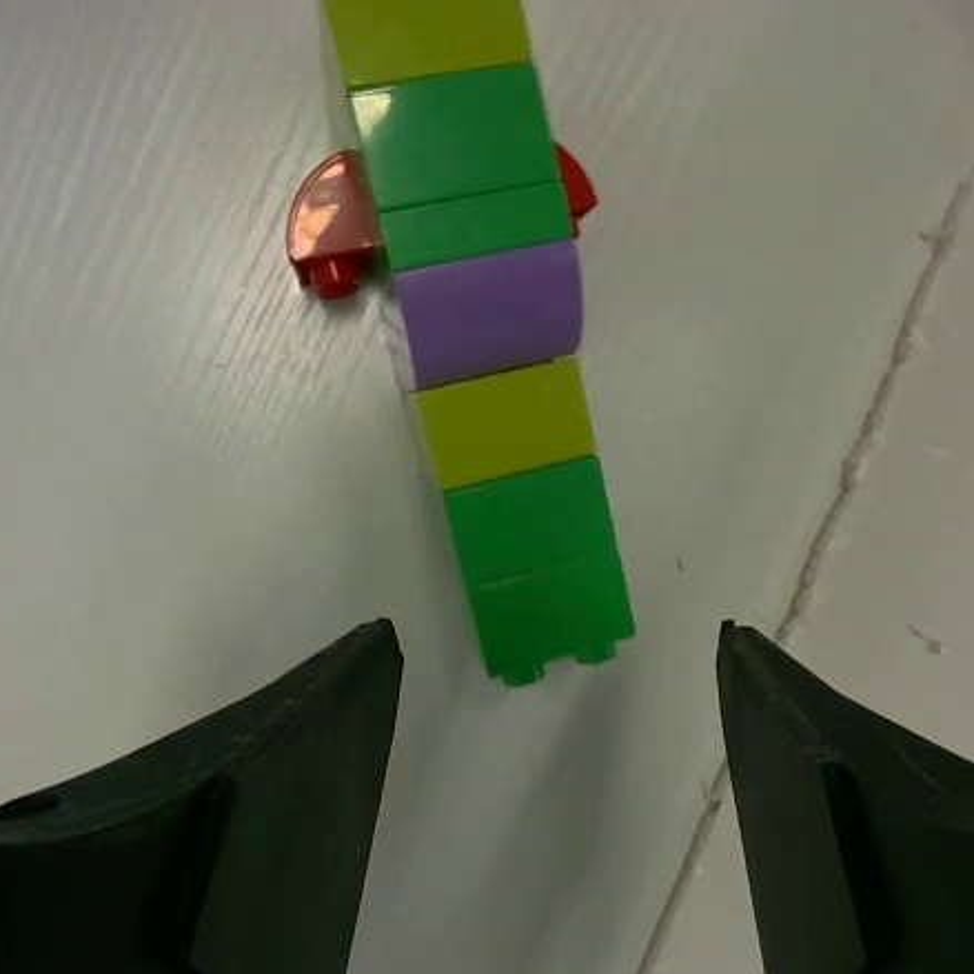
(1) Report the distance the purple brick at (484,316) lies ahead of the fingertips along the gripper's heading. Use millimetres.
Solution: 44 mm
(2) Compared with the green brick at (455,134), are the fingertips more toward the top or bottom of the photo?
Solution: Bottom
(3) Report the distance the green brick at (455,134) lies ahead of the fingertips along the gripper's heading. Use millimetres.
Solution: 59 mm
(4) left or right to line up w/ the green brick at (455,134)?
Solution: Left
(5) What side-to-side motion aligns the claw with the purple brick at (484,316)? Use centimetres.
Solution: 1.2 cm left
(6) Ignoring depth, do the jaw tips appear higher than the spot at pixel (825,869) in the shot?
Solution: Yes
